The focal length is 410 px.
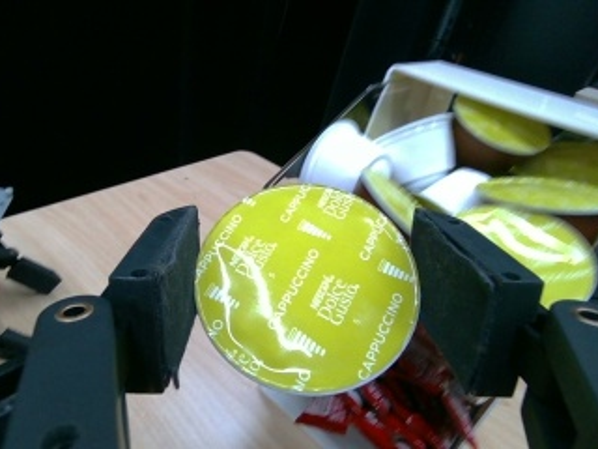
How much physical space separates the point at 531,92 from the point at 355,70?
120.6 centimetres

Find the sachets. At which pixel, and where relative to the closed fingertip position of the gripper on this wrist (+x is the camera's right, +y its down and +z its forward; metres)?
(397, 397), offset (0.054, 0.092, 0.121)

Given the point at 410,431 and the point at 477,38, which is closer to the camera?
the point at 410,431

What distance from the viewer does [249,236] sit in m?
0.101

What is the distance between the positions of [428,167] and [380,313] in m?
0.142

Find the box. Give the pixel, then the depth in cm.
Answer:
(520,92), 24.3 cm

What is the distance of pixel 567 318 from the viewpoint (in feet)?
0.223

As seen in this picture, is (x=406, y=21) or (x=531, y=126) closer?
(x=531, y=126)

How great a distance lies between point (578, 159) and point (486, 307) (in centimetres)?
19.0

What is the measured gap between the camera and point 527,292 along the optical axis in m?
0.073

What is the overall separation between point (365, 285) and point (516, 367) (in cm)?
3.3

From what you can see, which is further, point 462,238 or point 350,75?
point 350,75

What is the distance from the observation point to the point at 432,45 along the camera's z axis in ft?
5.747

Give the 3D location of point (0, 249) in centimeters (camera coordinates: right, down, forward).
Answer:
(-24.8, 2.1, 32.0)

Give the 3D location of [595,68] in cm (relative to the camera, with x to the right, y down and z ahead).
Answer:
(87.8, -46.5, 126.5)

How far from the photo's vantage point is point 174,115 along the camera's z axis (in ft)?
4.267

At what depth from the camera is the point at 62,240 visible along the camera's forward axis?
42.0 centimetres

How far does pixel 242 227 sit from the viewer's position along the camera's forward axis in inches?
4.05

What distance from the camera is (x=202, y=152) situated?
4.836 ft
